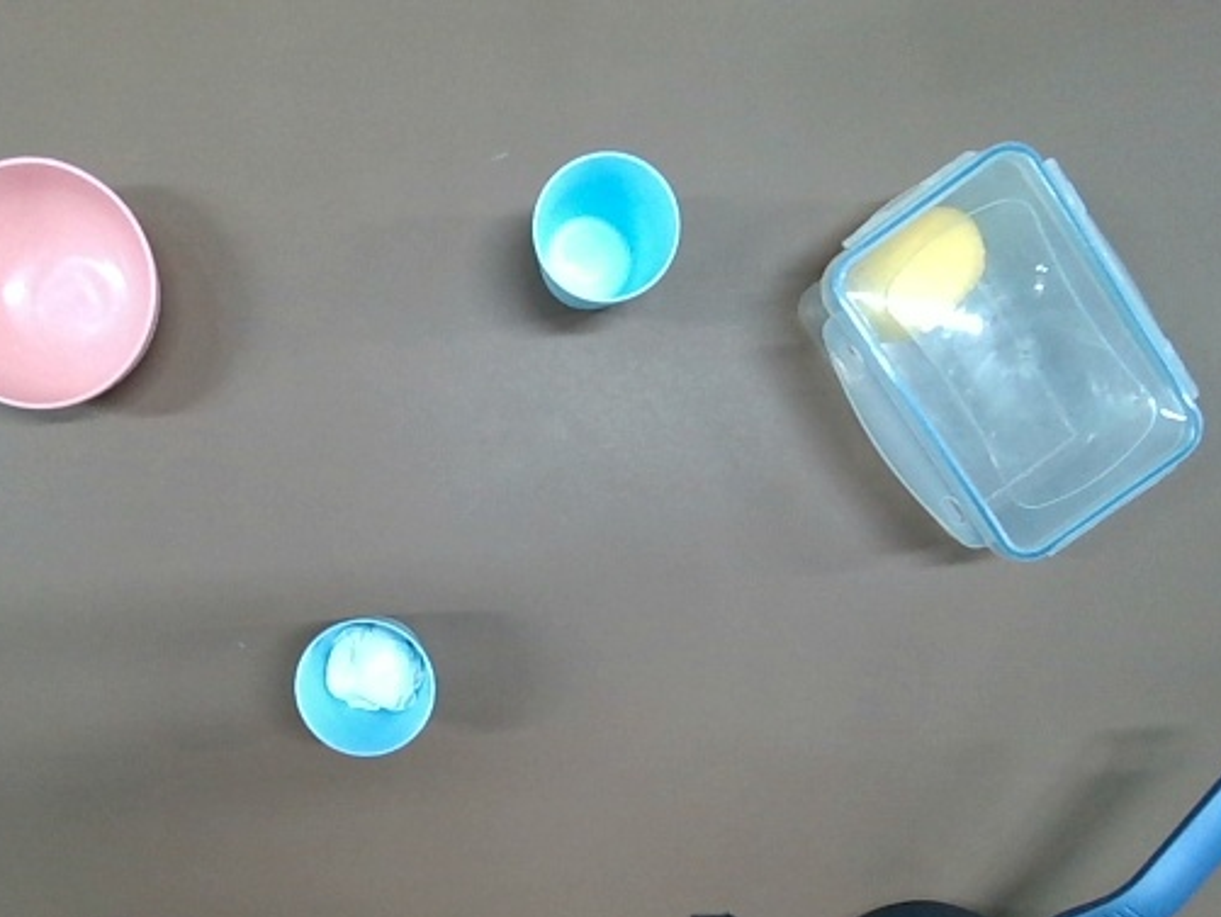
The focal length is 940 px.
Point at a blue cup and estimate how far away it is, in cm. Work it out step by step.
Pixel: (604, 220)
Edge pixels: (582, 157), (629, 297)
Apparent size = √((629 − 582)² + (297 − 157)²) = 148 px
Actual size ≈ 8.4 cm
Depth = focal length × actual size / apparent size = 940 × 8.4 / 148 = 53.4 cm
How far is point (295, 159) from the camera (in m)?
0.556
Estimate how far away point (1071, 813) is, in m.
0.609
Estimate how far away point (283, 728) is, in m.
0.600
